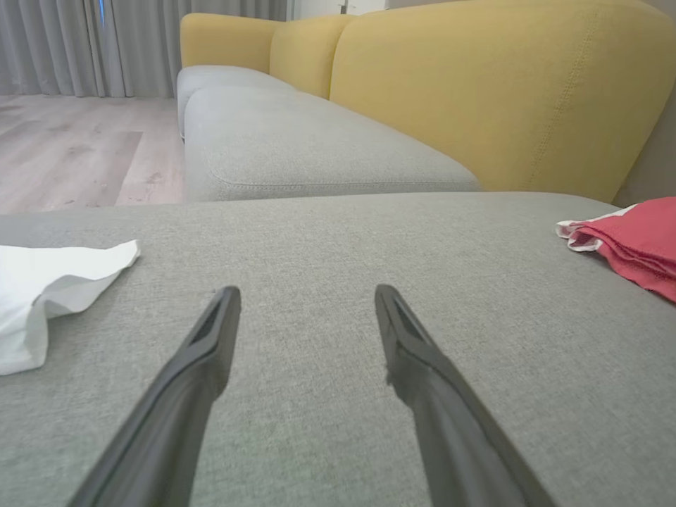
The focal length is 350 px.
Question: Compare the depth of the folded red garment at (672, 239) and point (108, 179); which is closer to the camera?
Answer: I'd say the folded red garment at (672, 239).

Question: How much is the distance from the folded red garment at (672, 239) to point (143, 111)?
Answer: Somewhere around 295.2 cm.

Question: So how far away from us is point (143, 111) in this picture?
Answer: Approximately 245.6 cm.

Question: I want to know how far point (565, 421) is from point (174, 180).
Answer: Best guess: 150.1 cm.

Question: Pick the farther one: point (565, 421) or point (174, 180).
Answer: Point (174, 180), by depth.

Question: Compute the norm of the vector from point (561, 365) to point (67, 277).
Answer: About 27.1 cm, straight-line.

Question: How far away does point (205, 465) sit from the point where this was shot?
Answer: Estimated at 12.3 cm.

